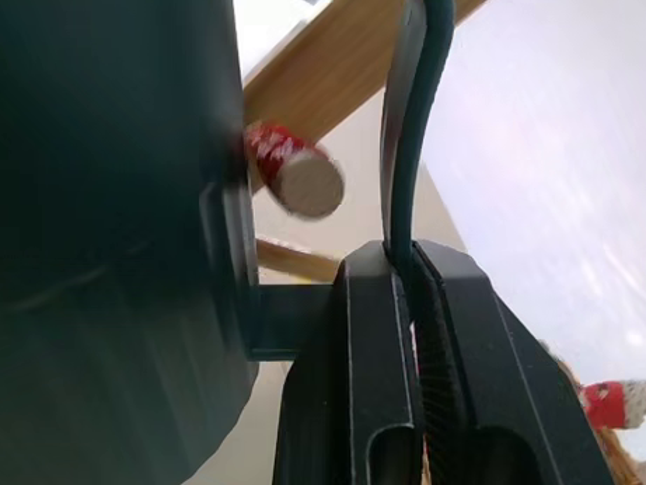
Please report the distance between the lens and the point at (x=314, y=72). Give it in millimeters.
123 millimeters
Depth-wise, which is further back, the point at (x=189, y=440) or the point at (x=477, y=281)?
The point at (x=189, y=440)
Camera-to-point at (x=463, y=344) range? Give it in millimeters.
65 millimeters
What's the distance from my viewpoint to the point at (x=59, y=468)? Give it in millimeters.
85 millimeters
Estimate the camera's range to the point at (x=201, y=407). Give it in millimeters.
97 millimeters
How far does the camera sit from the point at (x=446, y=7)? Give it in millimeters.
63 millimeters
